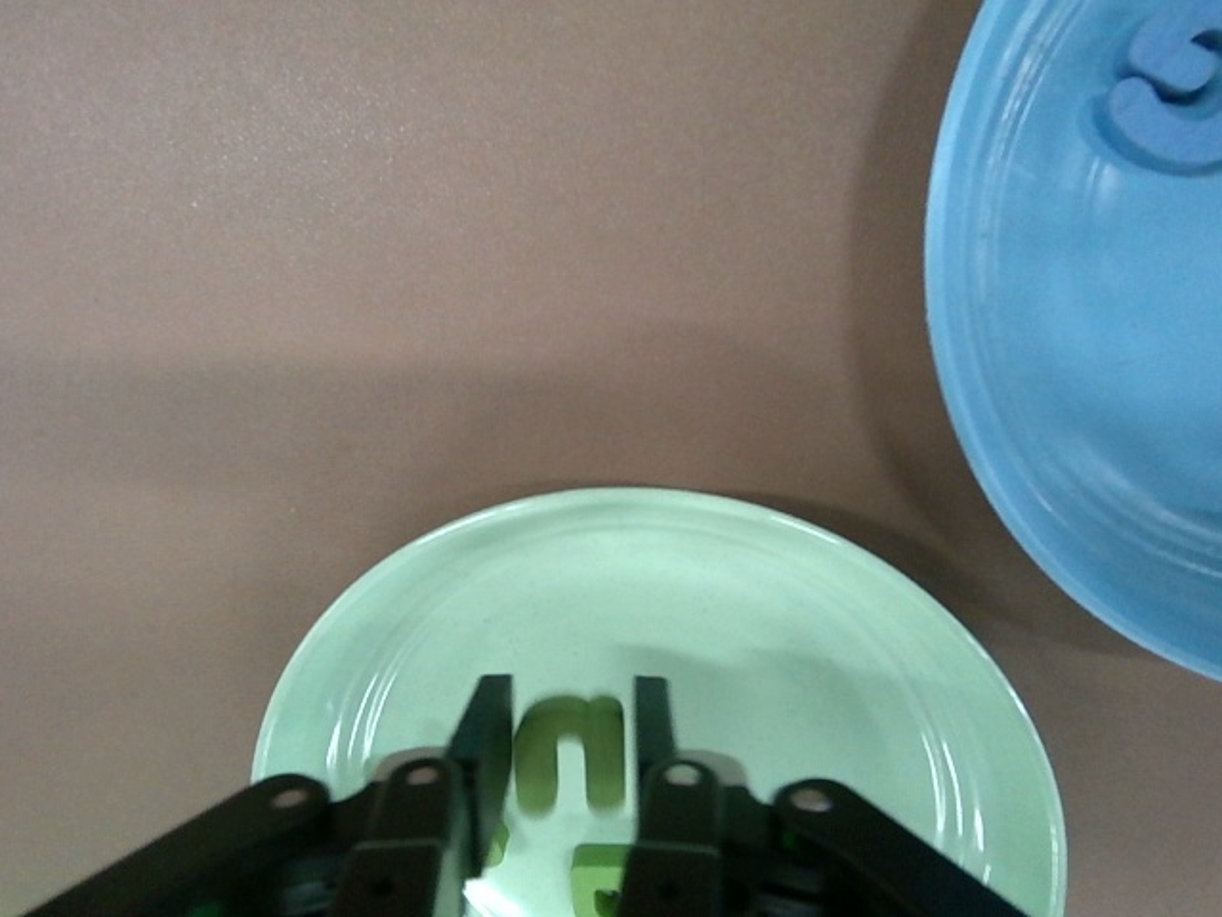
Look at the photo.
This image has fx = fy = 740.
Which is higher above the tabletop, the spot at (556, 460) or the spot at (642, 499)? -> spot at (642, 499)
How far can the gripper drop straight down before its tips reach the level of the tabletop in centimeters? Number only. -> 3.4
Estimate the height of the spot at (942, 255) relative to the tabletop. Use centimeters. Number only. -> 2.7
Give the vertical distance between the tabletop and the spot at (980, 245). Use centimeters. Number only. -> 1.7
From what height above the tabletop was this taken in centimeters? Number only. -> 17.8
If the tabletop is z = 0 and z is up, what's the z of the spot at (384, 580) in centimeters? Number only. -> 2.8
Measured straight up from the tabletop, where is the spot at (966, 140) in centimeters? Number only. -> 2.4
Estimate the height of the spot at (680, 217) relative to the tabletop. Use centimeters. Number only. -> 0.0
